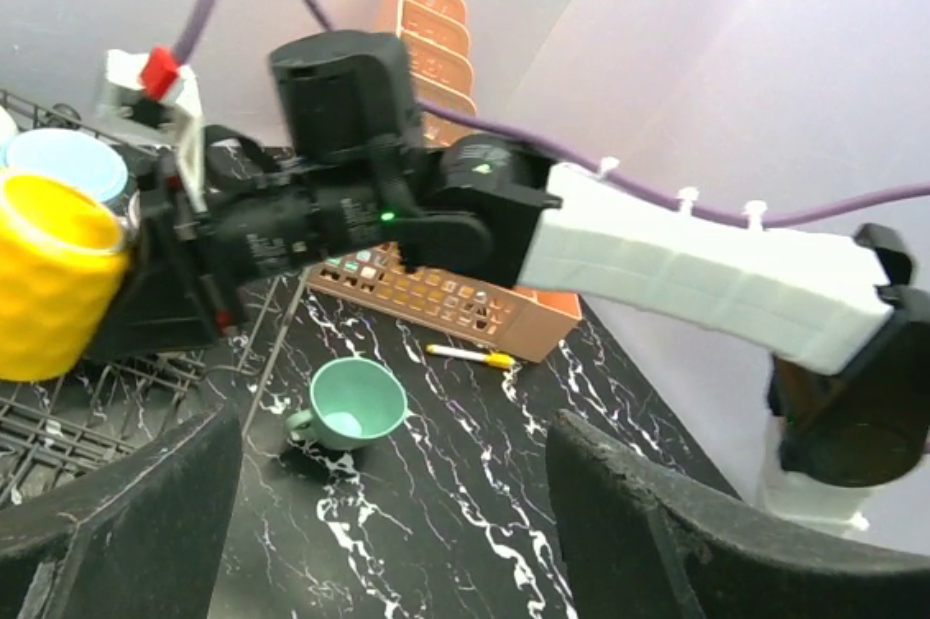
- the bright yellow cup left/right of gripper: Left
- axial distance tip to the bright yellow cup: 5.3 inches
